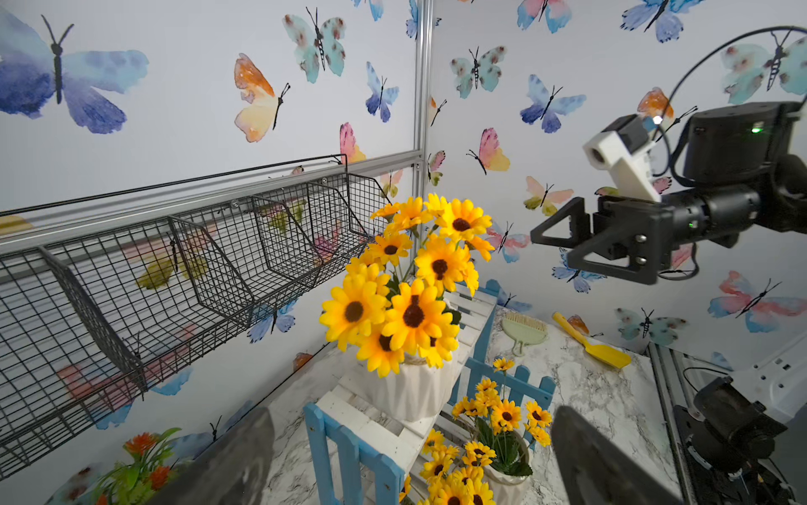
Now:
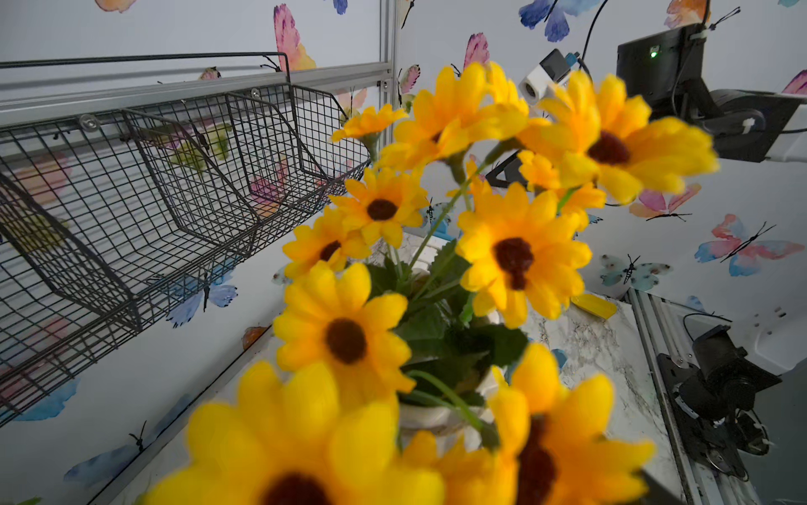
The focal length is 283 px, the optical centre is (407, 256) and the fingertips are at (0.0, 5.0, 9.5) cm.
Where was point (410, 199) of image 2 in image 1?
[403, 245]
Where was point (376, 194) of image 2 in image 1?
[389, 243]
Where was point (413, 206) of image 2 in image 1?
[404, 248]
